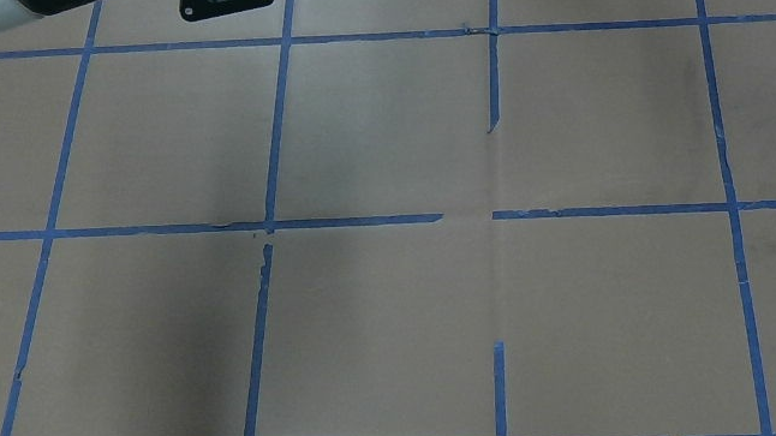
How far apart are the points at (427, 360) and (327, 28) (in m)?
0.42
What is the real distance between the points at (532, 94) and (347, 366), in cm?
36.3
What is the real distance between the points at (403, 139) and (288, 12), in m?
0.23
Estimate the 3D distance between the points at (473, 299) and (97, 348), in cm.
38.3
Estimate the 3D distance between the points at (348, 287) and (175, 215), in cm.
21.2
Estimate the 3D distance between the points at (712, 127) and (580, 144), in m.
0.14
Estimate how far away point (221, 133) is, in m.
0.95
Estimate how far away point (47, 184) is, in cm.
93.4
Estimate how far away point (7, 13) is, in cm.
47.7
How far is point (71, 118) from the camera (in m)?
0.97
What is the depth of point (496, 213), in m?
0.89
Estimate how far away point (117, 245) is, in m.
0.90
